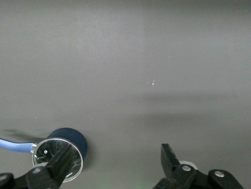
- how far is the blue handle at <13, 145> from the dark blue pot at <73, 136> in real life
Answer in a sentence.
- It comes to 19.4 cm.
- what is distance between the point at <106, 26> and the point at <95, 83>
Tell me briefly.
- 18.9 cm
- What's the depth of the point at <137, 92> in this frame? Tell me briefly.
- Estimated at 53.4 cm.
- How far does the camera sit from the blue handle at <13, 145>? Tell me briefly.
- Around 50.7 cm.
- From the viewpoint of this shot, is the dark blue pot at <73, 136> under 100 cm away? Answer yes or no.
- yes
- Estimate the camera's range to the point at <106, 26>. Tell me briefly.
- Somewhere near 48.3 cm.
